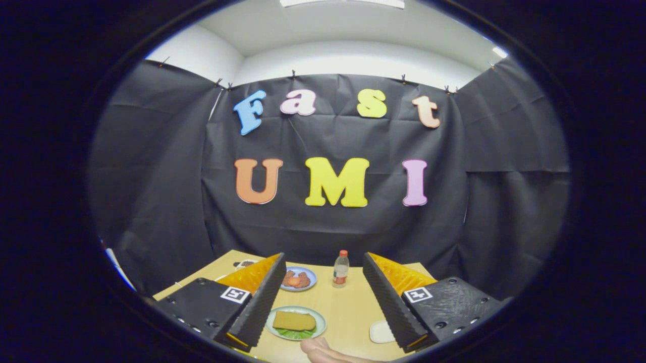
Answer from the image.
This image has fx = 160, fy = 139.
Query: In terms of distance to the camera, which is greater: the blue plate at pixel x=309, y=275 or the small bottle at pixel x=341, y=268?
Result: the blue plate
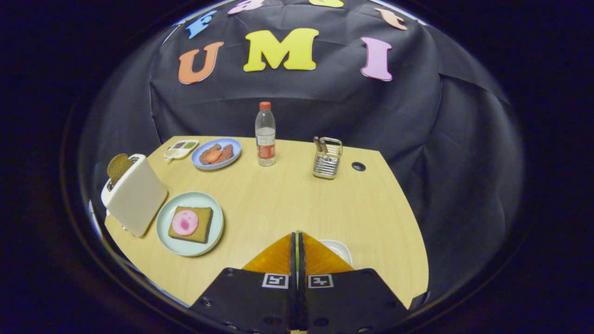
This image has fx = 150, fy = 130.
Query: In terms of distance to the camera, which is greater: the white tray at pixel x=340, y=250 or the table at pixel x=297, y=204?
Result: the table
